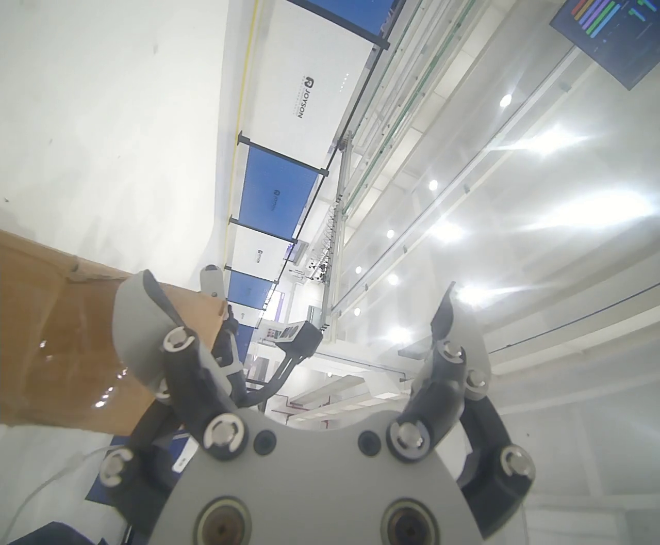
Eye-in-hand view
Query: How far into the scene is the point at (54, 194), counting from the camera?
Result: 0.17 m
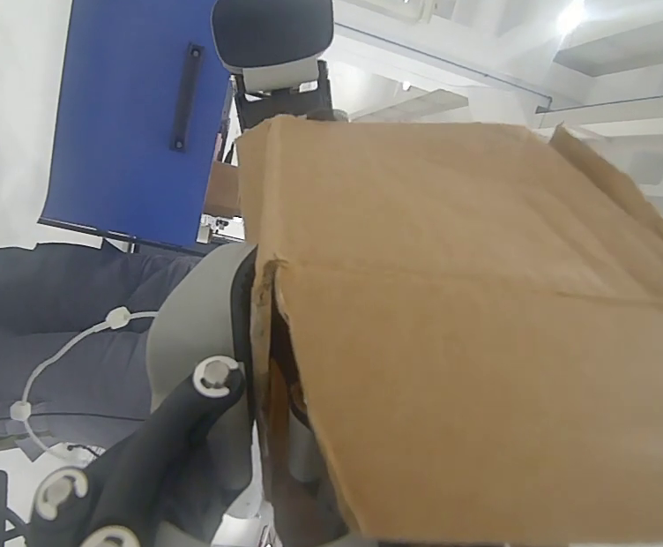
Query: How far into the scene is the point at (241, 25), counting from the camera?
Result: 0.20 m
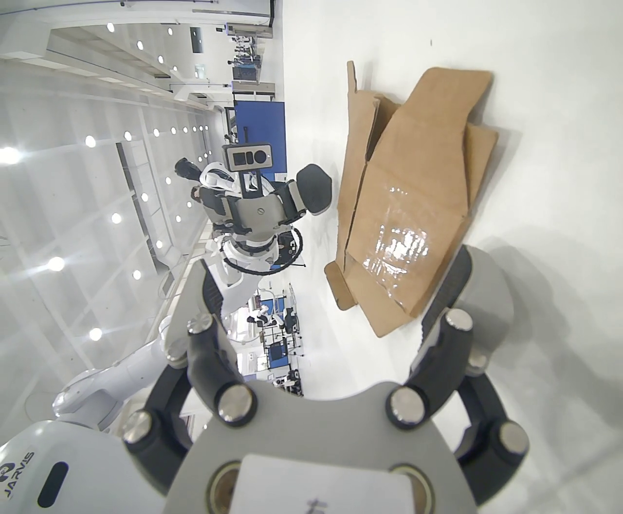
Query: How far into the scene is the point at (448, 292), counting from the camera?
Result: 0.09 m
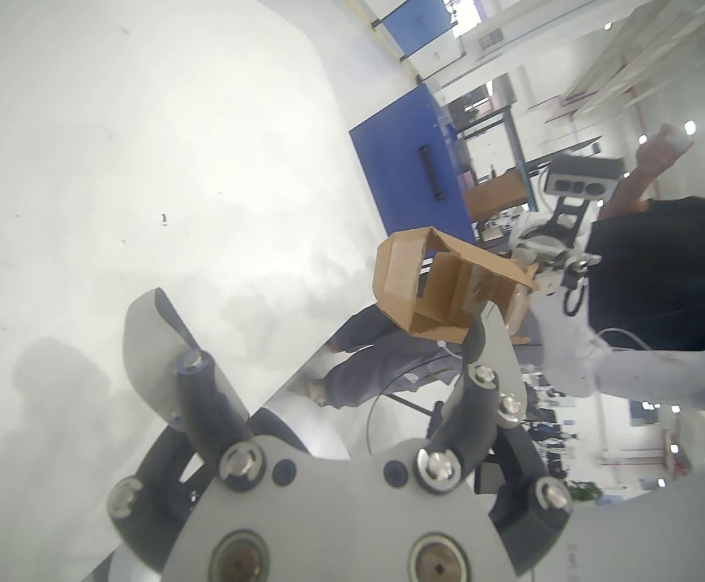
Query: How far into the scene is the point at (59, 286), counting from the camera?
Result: 0.17 m
